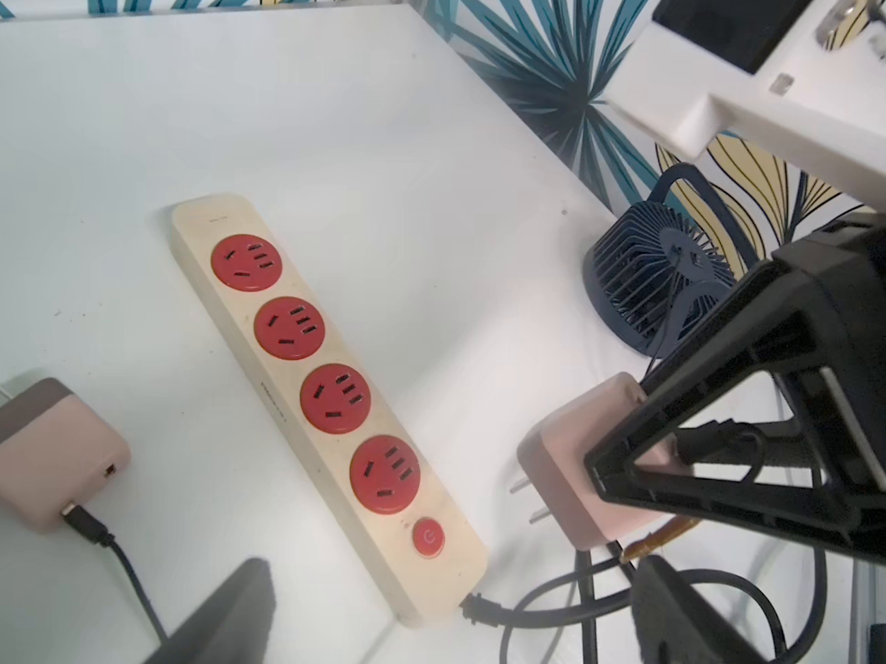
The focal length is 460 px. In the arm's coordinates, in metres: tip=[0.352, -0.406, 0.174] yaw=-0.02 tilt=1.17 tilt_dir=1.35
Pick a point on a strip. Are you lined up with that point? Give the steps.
Strip: pixel (324, 396)
Where the gripper would land, going straight down: (302, 637)
Error right in the image ≈ -0.013 m, after correcting for the viewing angle (in raw pixels, the point is right of the landing spot)
Error up in the image ≈ 0.096 m
Image right, in the arm's axes = (cos(yaw), sin(yaw)) = (cos(-0.02), sin(-0.02)) = (1.000, -0.020)
Image up, in the arm's axes = (-sin(yaw), cos(yaw)) = (0.020, 1.000)
Move = error right × image right + error up × image up = -0.013 × (1.000, -0.020) + 0.096 × (0.020, 1.000) = (-0.011, 0.096) m
Target = tip + move = (0.352, -0.406) + (-0.011, 0.096) = (0.341, -0.310) m
Distance to move = √((-0.011)² + 0.096²) = 0.097 m
Lined up (within 0.02 m)? 0.097 ≥ 0.02, so no
